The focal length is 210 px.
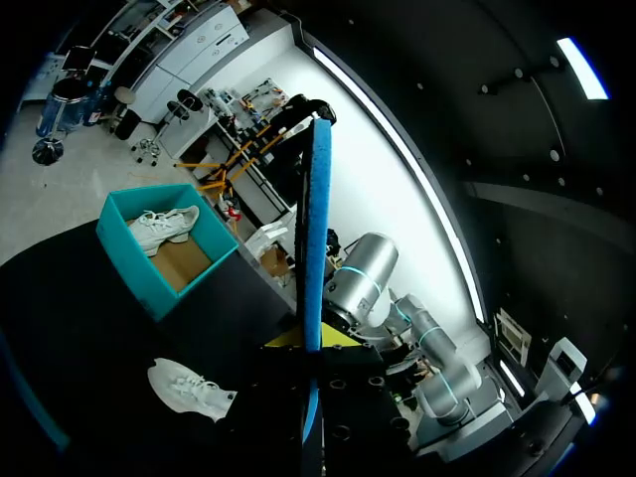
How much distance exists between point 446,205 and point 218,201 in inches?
118.86

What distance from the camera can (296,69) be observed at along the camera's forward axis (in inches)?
98.50

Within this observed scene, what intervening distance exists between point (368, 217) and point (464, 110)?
7.218 ft

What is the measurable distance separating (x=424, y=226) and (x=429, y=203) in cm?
39.1

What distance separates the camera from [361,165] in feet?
9.62

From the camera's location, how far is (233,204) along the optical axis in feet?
7.13

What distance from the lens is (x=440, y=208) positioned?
2688mm

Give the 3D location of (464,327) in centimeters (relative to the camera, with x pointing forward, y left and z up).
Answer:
(371.1, -345.1, -195.1)

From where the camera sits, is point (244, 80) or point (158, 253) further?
point (244, 80)

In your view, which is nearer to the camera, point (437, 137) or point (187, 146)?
point (187, 146)

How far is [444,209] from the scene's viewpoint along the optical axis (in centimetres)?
263.9

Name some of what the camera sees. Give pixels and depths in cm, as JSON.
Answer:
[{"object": "shoe", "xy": [189, 389], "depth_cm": 27.4}, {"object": "insole", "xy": [316, 230], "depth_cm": 7.3}]

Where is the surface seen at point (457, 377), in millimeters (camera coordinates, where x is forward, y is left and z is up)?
(361, -358, -339)

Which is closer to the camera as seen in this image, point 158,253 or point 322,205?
point 322,205

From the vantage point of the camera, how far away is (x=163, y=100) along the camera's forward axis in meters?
1.77

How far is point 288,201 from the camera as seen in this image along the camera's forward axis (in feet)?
8.76

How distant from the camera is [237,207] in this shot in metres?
2.22

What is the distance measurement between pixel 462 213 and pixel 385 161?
1.47 meters
